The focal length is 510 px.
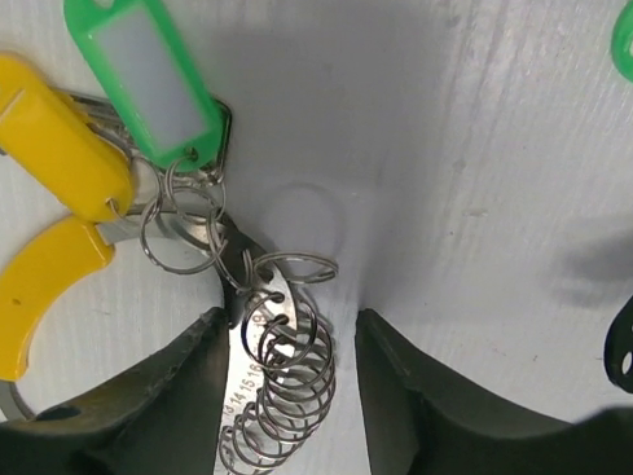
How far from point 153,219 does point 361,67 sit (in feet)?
0.224

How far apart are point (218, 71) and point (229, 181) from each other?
0.028 meters

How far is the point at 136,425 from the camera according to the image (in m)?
0.064

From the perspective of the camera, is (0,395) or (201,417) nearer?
(201,417)

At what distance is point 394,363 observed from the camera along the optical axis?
0.099 metres

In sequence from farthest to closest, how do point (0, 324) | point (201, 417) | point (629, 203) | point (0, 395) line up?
point (0, 395) > point (0, 324) > point (629, 203) > point (201, 417)

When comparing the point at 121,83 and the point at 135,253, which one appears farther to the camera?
the point at 135,253

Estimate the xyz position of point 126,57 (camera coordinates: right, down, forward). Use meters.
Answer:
(-0.044, -0.042, 0.116)

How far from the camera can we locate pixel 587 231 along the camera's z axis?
132 millimetres

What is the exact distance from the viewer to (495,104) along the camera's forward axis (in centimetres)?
11.8

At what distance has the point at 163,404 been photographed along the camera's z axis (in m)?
0.077

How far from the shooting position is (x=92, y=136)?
0.406ft

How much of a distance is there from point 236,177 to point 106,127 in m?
0.034

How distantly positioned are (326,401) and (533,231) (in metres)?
0.084

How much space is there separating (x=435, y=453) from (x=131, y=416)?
42mm

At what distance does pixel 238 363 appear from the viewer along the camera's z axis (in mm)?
160

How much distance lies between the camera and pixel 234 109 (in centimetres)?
12.2

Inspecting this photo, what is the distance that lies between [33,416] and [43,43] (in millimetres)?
139

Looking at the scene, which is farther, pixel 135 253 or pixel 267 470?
pixel 267 470

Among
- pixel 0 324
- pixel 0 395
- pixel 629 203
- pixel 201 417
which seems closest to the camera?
pixel 201 417

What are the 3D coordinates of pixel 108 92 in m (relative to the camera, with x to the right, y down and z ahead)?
(-0.049, -0.034, 0.118)

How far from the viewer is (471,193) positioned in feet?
0.423

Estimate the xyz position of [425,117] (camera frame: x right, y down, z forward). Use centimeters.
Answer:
(2.5, -2.8, 12.0)
